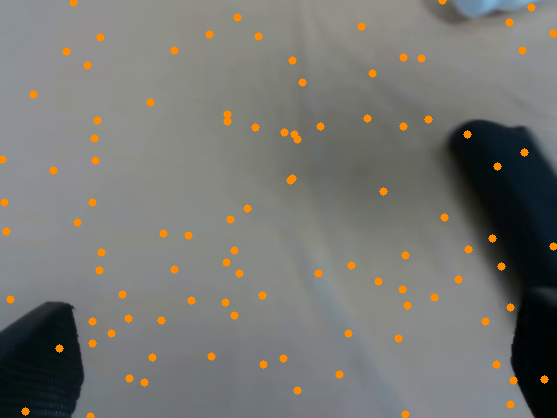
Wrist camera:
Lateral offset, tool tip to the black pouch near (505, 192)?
0.168 m to the right
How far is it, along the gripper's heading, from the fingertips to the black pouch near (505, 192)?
Approximately 0.273 m
